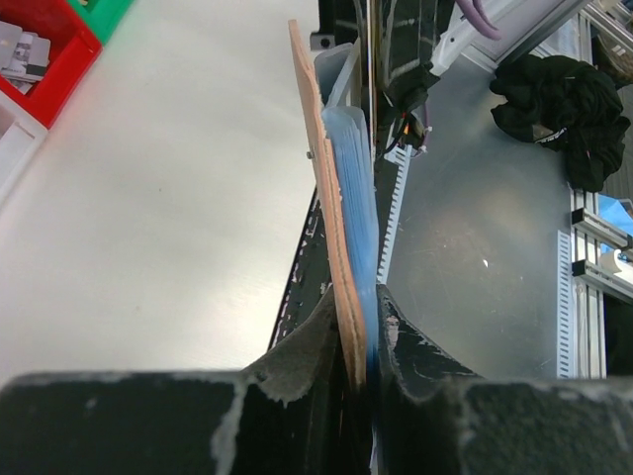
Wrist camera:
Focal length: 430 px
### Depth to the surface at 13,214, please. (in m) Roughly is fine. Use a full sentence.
The depth of the surface at 13,214 is 0.44 m.

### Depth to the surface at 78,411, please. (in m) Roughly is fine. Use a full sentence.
From the lens, the surface at 78,411 is about 0.04 m away.

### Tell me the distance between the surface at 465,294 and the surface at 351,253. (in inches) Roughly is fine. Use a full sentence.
The distance of the surface at 465,294 from the surface at 351,253 is about 22 in.

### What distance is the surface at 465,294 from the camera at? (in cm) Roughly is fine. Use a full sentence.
The surface at 465,294 lies at roughly 62 cm from the camera.

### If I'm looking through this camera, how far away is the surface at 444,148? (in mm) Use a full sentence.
The surface at 444,148 sits 702 mm from the camera.

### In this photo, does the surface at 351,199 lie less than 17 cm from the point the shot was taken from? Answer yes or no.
yes

